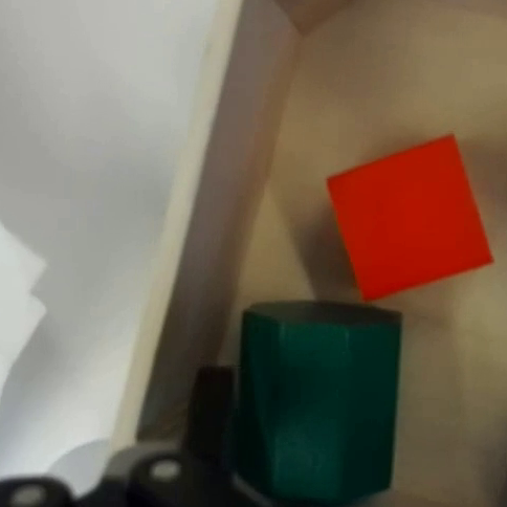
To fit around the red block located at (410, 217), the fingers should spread 31 mm.
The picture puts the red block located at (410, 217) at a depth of 175 mm.
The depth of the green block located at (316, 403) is 171 mm.
